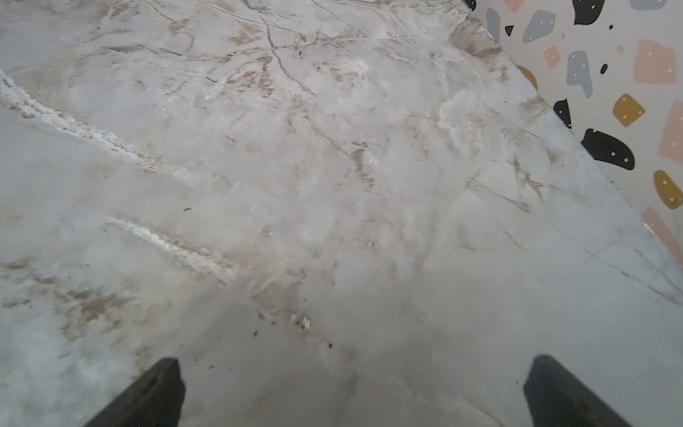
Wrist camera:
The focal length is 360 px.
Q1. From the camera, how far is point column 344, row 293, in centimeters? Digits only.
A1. 17.1

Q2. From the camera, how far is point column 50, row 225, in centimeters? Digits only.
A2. 17.4

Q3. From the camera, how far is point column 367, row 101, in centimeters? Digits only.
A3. 24.3

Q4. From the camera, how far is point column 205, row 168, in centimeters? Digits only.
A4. 19.9

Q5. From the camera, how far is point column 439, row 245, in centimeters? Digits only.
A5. 19.0

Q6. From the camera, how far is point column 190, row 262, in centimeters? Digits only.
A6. 17.1

